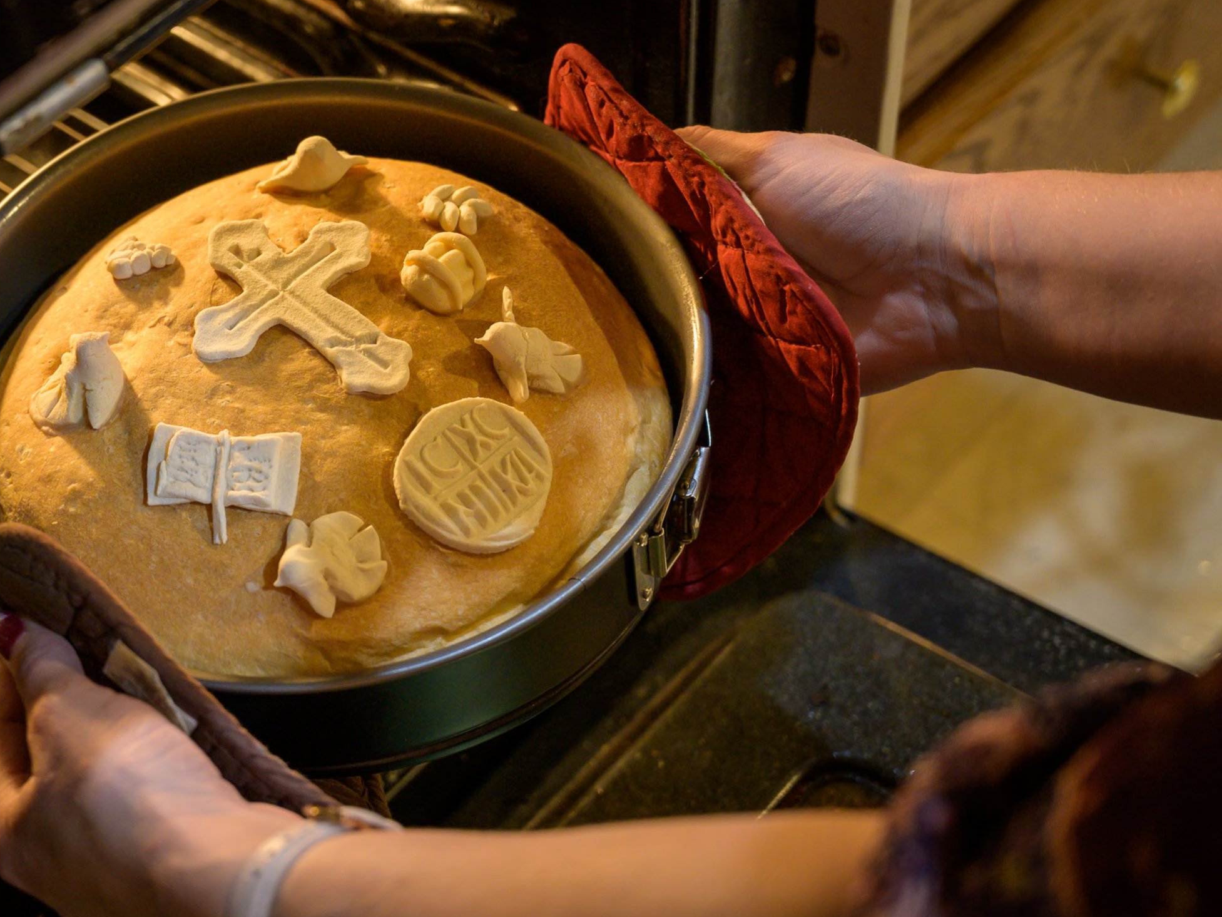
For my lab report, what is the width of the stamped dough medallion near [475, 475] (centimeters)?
5.2 cm
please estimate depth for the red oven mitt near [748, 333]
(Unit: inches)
That's 23.0 in.
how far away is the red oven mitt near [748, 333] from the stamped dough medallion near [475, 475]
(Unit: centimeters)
Looks like 12.7 cm.
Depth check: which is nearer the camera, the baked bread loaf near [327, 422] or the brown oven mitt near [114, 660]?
The brown oven mitt is closest.
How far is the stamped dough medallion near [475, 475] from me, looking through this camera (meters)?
Somewhere near 0.526 m.
